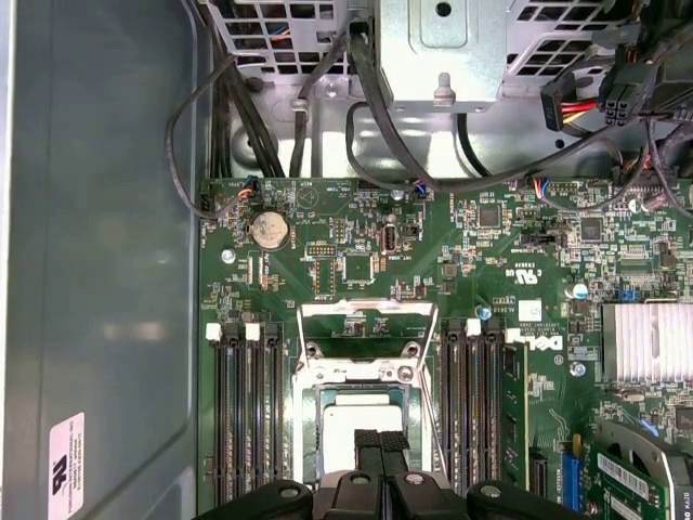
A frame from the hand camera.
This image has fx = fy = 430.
Q1. Which of the surface at [62, 365] and the surface at [304, 76] is at the greater distance from the camera?
A1. the surface at [304, 76]

Q2. Estimate the camera's range to the surface at [681, 289].
A2. 9.4 inches

Q3. distance from camera to the surface at [547, 48]?
A3. 8.7 inches

